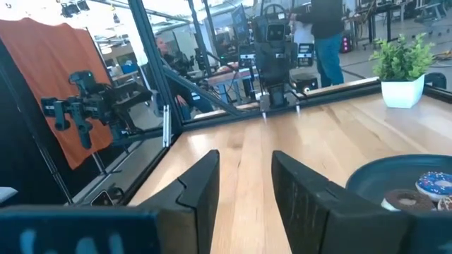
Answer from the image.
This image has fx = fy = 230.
which way to nudge the arm for the dark plate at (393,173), left or right
Answer in JSON. Answer: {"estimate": "right"}
how much further forward from fingertips to the dark plate
Report lengths in cm. Answer in JSON. Answer: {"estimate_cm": 19.0}
